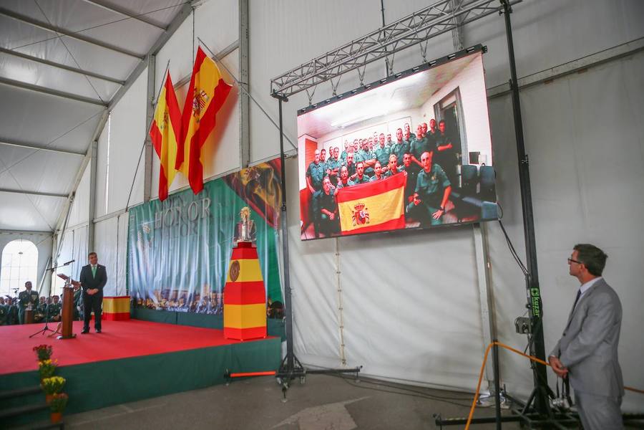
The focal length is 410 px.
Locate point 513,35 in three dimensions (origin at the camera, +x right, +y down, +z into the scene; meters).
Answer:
(1.80, -1.69, 3.85)

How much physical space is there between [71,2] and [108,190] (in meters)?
5.16

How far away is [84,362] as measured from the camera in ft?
12.5

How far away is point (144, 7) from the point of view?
28.4ft

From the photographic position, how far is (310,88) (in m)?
5.68

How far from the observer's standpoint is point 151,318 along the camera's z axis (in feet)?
28.1

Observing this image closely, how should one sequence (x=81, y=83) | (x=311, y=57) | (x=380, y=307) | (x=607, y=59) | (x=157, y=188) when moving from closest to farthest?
(x=607, y=59)
(x=380, y=307)
(x=311, y=57)
(x=157, y=188)
(x=81, y=83)

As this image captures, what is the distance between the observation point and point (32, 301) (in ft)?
32.6

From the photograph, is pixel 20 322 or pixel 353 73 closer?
pixel 353 73

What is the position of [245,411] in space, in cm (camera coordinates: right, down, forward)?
(-69, 175, 365)

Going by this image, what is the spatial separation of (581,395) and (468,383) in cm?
180

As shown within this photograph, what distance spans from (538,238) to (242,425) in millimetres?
2957

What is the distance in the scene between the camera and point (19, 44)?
9367 mm

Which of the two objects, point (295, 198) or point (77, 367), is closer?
point (77, 367)

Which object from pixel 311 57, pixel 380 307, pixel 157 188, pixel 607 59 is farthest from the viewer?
pixel 157 188

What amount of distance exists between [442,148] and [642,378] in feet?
7.78

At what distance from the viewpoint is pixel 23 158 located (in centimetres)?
1259

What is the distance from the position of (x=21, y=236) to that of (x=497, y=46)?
56.3 ft

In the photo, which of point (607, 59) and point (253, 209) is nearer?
point (607, 59)

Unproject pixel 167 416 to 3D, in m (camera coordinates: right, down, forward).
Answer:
(-1.35, 1.75, 3.57)

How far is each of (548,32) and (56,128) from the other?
13.3 metres

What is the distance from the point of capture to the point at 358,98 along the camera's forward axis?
4566 mm

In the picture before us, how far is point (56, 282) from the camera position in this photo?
15.3 meters
